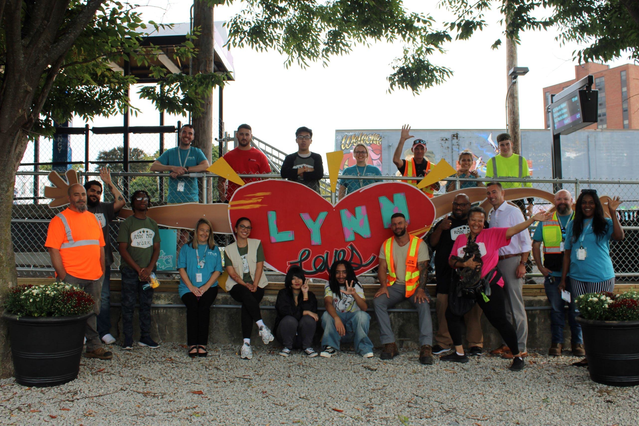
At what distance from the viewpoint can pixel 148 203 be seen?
20.0 ft

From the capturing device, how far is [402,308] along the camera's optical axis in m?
5.95

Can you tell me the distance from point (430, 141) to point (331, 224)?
14226mm

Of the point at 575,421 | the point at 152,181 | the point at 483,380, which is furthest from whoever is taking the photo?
the point at 152,181

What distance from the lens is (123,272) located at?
19.2ft

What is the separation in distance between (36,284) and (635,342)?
6436 millimetres

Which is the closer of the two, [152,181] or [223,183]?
[223,183]

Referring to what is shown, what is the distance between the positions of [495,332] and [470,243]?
4.27ft

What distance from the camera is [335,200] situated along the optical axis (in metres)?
6.30

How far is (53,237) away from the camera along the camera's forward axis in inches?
202

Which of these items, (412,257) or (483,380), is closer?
(483,380)

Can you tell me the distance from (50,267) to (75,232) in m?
2.06

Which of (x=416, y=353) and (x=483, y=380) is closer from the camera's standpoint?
(x=483, y=380)

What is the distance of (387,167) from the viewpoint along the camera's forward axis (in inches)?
820

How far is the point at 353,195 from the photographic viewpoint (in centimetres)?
629

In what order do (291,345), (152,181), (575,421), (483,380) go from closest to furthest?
1. (575,421)
2. (483,380)
3. (291,345)
4. (152,181)

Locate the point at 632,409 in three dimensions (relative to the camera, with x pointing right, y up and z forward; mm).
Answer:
(2540, -1597, 4057)

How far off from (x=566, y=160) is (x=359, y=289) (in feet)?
53.9

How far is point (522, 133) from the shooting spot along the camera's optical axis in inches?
764

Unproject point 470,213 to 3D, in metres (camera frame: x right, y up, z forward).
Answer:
(1.66, -0.01, 5.48)

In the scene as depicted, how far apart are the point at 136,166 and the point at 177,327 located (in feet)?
20.1

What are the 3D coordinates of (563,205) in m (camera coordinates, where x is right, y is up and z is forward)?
(2.87, 0.09, 5.86)

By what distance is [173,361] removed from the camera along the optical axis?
17.7ft
